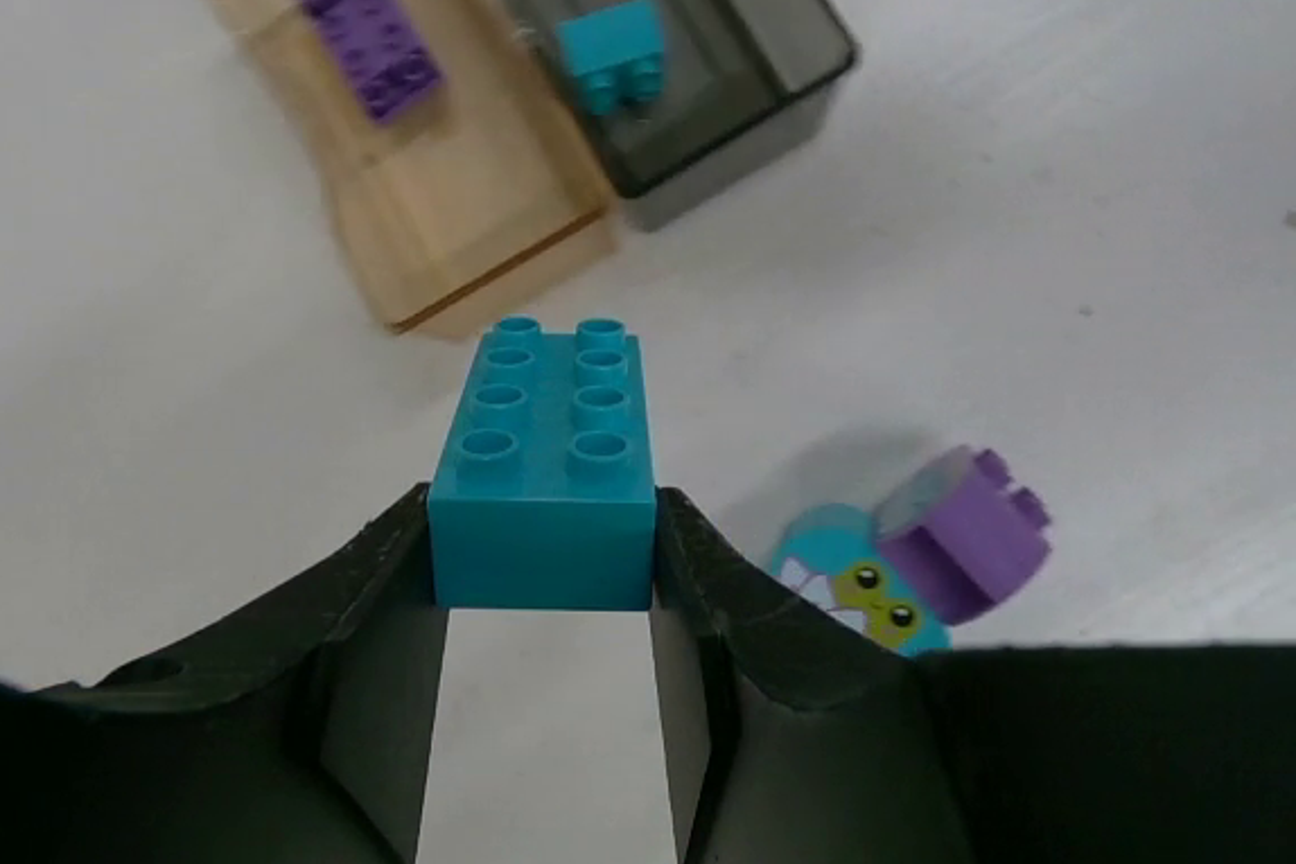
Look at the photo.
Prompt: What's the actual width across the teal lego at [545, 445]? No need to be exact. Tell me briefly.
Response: Close to 3 cm.

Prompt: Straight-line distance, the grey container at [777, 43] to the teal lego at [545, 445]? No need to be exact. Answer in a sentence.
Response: I'd say 24 cm.

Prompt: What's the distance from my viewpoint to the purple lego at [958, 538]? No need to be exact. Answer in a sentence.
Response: That's 25 cm.

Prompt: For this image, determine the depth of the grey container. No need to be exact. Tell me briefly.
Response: Looks like 32 cm.

